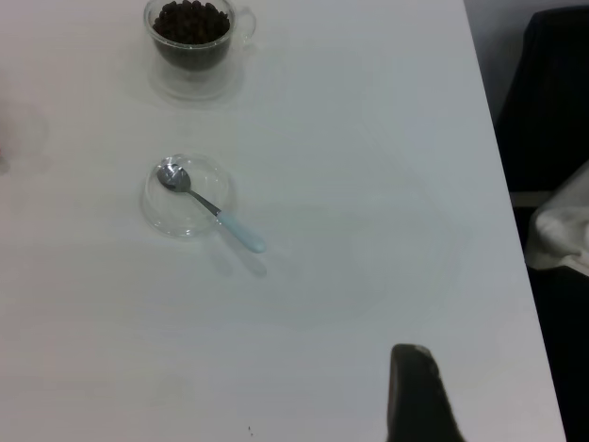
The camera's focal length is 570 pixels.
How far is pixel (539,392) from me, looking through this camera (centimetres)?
The depth is 47.4 centimetres.

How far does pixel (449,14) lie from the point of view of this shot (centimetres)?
Close to 70.6 centimetres.

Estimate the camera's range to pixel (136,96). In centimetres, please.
59.0 centimetres.

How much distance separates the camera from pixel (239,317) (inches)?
Roughly 18.9 inches.

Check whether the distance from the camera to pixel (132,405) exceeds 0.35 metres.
Yep.

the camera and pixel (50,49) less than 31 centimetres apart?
Nope.

